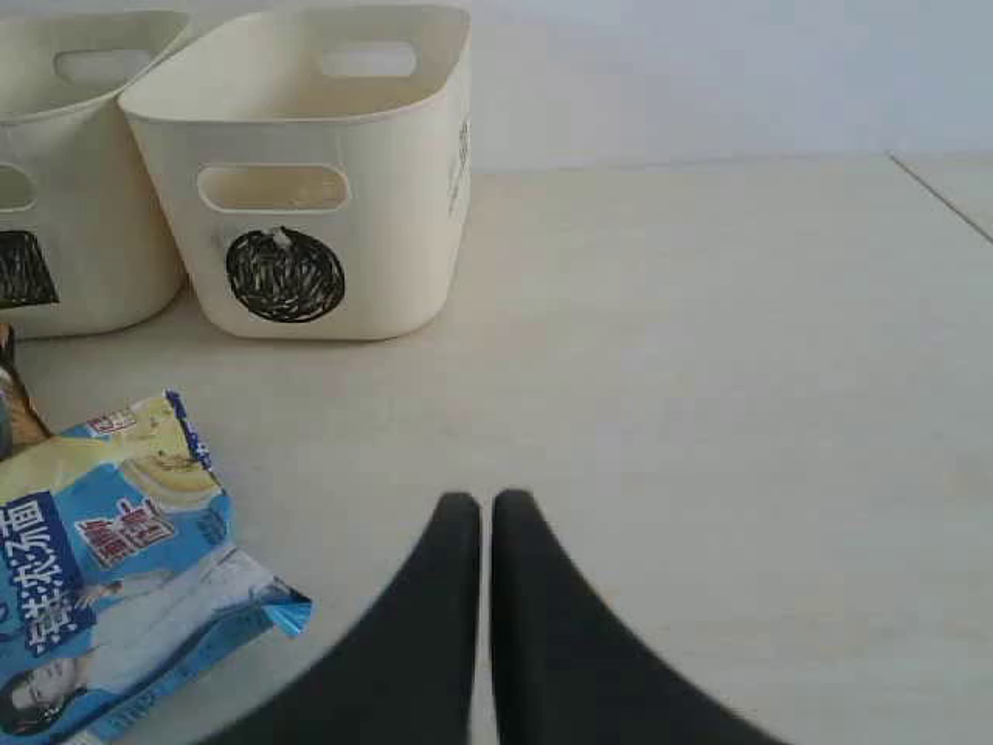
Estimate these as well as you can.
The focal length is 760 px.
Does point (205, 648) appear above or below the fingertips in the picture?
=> below
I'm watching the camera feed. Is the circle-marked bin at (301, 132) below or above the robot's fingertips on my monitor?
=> above
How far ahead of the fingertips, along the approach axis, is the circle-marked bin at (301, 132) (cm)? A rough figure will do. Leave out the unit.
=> 29
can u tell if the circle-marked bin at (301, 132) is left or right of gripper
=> left
